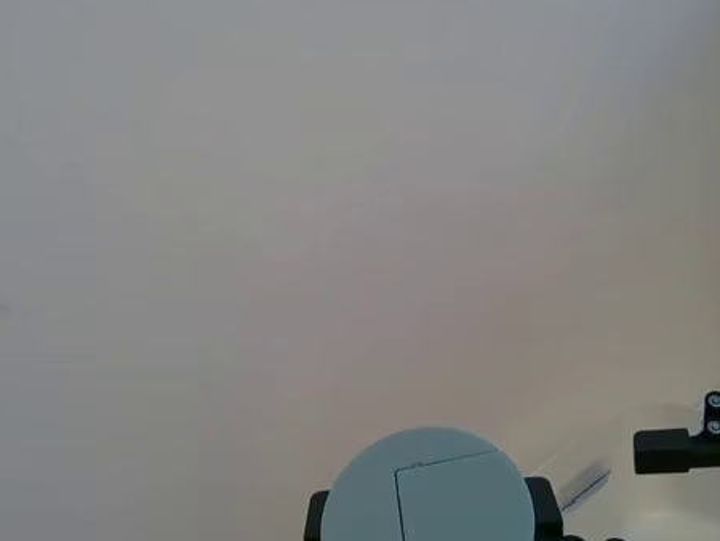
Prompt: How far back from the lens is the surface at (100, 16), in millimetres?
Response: 348 mm or so.

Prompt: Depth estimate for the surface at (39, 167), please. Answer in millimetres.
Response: Depth: 340 mm.

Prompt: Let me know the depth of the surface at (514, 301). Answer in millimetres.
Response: Close to 535 mm.

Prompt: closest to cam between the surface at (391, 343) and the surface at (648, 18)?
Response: It looks like the surface at (391, 343) is nearer.

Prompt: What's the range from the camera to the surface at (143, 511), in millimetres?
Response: The surface at (143, 511) sits about 383 mm away.

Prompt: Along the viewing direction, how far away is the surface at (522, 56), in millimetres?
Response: It's roughly 507 mm from the lens.

